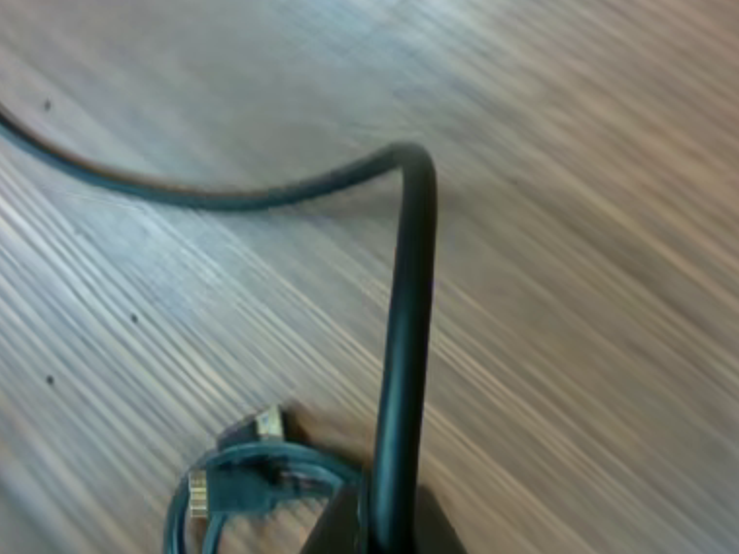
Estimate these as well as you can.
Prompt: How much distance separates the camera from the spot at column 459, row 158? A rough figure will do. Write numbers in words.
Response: one hundred sixty-seven millimetres

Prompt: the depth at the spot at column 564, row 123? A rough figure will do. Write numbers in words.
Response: one hundred fifty-four millimetres

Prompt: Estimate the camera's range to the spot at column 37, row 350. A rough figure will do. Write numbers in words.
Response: two hundred sixty millimetres

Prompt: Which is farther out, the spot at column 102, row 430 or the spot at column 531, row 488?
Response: the spot at column 102, row 430

